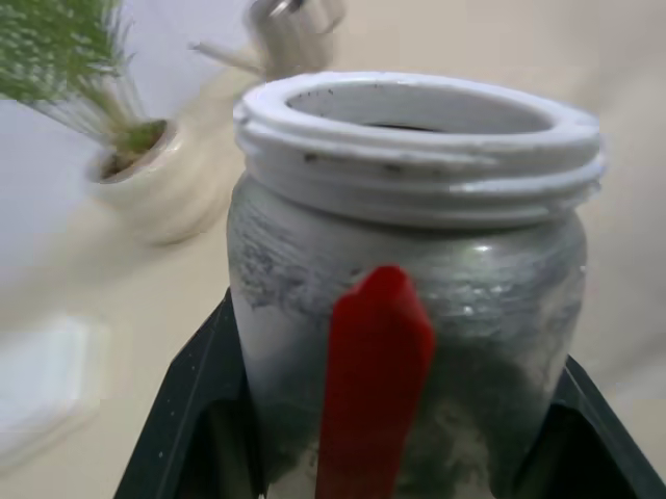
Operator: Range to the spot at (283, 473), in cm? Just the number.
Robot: 6.2
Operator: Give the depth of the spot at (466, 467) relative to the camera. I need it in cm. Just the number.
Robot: 5.8
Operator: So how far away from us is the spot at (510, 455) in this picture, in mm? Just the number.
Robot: 60
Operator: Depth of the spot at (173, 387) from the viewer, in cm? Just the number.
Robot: 6.0
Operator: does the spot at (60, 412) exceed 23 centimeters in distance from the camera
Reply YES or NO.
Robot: YES
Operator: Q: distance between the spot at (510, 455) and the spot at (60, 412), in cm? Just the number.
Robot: 36.0
